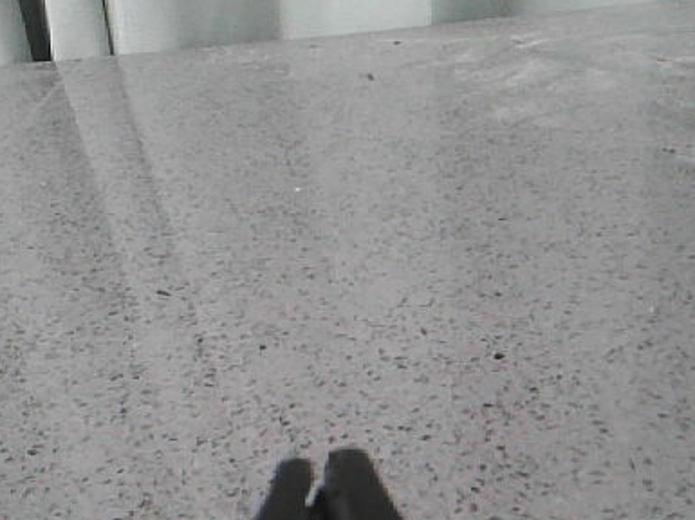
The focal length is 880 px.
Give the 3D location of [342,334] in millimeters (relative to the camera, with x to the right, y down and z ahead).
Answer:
(-2, 26, 300)

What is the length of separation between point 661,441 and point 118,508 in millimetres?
147

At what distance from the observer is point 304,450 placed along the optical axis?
0.817 feet

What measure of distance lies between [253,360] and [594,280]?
124mm

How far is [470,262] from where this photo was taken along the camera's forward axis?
33.6 cm

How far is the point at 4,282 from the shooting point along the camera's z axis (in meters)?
0.365

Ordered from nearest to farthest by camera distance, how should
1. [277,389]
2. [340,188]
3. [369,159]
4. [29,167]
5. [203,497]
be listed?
1. [203,497]
2. [277,389]
3. [340,188]
4. [369,159]
5. [29,167]

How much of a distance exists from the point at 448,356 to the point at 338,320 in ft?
0.147

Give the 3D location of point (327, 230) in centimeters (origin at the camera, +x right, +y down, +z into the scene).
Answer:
(-0.8, -1.3, 37.5)

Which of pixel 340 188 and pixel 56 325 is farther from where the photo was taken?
pixel 340 188

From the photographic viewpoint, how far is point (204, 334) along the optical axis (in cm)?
30.9

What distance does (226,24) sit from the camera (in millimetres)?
671

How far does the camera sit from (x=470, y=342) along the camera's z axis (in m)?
0.289

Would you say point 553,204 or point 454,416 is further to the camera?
point 553,204

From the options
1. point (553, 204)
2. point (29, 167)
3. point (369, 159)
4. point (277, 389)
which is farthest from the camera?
point (29, 167)

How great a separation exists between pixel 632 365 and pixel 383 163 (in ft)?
0.649

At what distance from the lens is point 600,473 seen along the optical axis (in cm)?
23.1

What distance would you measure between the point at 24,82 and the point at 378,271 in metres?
0.430

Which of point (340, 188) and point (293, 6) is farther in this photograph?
point (293, 6)

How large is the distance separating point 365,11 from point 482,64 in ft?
0.444

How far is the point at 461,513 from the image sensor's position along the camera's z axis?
0.731 ft

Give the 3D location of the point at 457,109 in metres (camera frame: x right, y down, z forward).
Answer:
(0.061, -0.084, 0.496)

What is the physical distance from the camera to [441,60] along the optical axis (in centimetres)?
58.3
